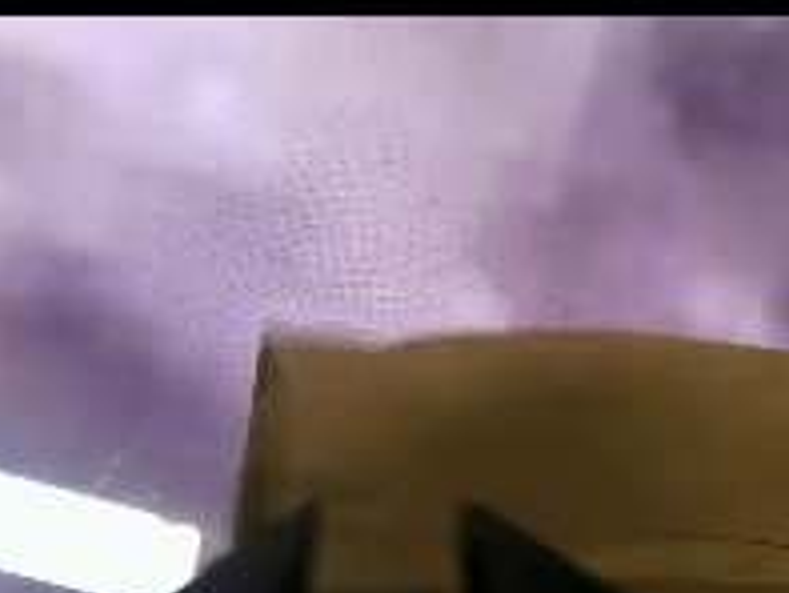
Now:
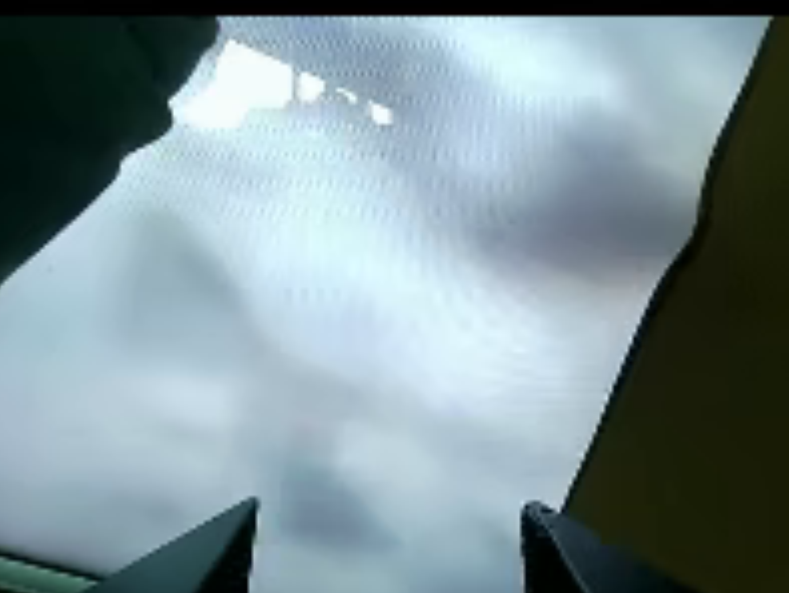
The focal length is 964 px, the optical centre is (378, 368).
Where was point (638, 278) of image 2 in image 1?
out of view
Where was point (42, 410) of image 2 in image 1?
out of view
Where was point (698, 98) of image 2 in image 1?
out of view
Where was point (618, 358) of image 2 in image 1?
out of view
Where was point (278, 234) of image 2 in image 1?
out of view
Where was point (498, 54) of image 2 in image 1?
out of view
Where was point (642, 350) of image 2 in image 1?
out of view
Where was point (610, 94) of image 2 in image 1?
out of view
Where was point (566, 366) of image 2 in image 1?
out of view
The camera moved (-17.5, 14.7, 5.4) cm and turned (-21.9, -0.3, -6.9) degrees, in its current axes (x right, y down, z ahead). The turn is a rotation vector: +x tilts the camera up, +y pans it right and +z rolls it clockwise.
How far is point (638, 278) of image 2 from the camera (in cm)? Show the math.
In image 1: out of view, so can't triangulate
Estimated depth: about 30.2 cm
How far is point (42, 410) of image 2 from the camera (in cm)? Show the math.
In image 1: out of view, so can't triangulate
Estimated depth: about 31.2 cm
